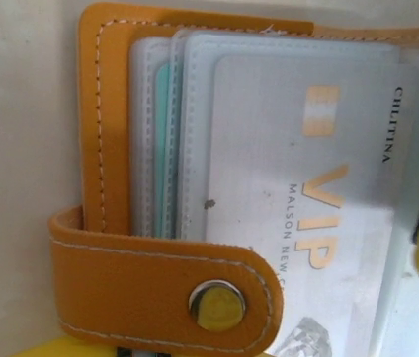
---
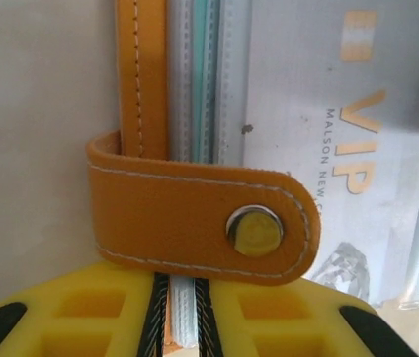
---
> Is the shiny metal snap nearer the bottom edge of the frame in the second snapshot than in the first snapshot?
no
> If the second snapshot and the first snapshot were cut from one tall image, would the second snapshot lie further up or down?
down
